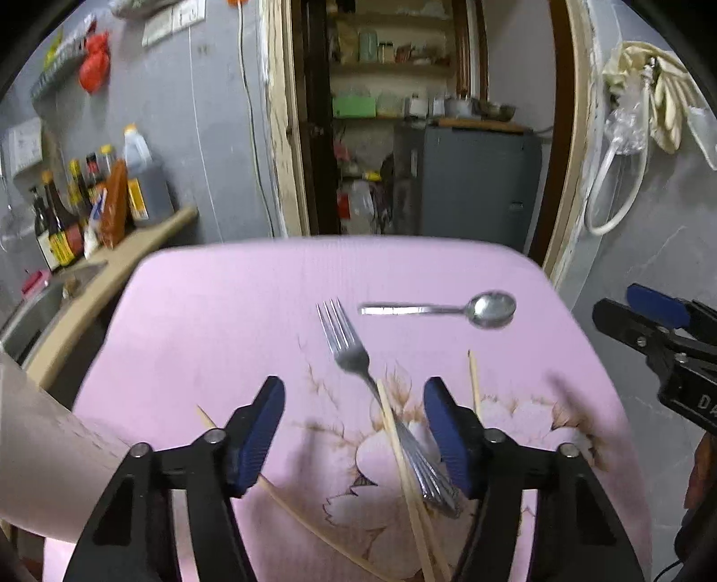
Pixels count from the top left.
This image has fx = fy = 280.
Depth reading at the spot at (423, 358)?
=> approximately 7.9 inches
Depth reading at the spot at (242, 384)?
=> approximately 7.4 inches
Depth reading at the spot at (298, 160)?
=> approximately 20.6 inches
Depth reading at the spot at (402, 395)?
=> approximately 7.1 inches
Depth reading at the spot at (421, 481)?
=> approximately 5.2 inches
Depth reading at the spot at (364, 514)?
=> approximately 4.7 inches
